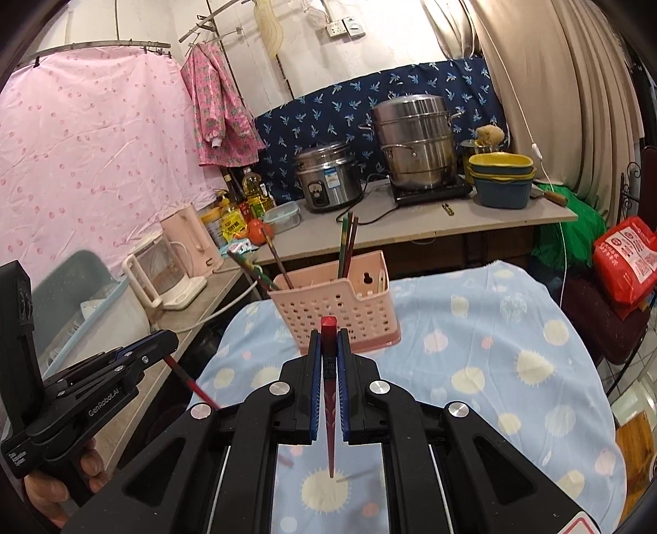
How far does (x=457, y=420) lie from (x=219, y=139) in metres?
1.24

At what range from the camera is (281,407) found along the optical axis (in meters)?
0.07

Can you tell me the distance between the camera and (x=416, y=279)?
54.4 cm

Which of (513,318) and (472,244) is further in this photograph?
(472,244)

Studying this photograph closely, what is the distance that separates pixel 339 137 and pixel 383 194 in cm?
36.5

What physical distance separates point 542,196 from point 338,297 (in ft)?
2.73

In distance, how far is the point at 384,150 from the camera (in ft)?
2.58

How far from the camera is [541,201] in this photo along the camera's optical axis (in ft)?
1.96

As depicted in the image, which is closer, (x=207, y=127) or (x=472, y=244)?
(x=472, y=244)

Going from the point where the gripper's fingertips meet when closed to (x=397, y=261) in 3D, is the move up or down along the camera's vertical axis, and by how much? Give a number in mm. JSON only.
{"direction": "up", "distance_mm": 86}

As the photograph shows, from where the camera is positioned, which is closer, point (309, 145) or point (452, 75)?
point (452, 75)

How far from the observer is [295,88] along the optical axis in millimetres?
1040

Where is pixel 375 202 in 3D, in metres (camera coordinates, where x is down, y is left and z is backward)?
(-0.287, -0.174, -0.956)

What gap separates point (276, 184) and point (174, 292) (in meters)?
0.88

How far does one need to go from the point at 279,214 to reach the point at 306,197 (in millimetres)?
134

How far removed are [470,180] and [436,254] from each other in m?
0.37

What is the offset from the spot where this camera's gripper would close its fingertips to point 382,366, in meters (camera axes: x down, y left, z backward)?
(0.103, -0.080, -0.243)

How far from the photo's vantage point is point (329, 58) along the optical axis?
3.009 ft

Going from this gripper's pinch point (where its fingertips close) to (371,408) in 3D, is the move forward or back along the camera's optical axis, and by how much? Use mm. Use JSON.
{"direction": "back", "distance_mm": 60}

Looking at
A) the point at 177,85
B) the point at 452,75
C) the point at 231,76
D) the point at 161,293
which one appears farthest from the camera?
the point at 231,76

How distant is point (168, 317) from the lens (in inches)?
24.48

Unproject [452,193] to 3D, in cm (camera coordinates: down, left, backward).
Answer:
(-27.8, -41.1, -75.8)

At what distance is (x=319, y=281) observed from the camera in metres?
0.43

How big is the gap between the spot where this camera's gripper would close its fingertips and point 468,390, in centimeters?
26.6

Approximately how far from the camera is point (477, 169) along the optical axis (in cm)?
60.9

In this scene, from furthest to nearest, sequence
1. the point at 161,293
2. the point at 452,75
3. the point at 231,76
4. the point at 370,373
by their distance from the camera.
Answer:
1. the point at 231,76
2. the point at 452,75
3. the point at 161,293
4. the point at 370,373

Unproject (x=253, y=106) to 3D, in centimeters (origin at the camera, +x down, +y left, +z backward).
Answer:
(-92.4, 41.7, -111.9)
